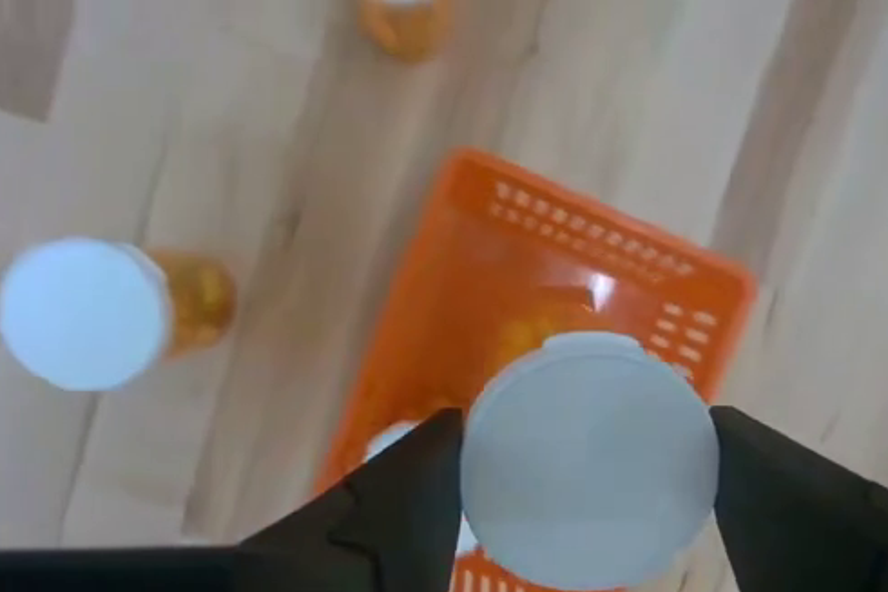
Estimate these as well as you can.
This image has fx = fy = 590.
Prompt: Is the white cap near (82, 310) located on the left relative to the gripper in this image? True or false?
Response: True.

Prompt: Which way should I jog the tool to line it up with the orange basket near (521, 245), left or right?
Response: Left.

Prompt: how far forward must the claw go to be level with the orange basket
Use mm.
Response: 144 millimeters.

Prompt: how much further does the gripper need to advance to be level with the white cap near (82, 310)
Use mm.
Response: 64 millimeters.

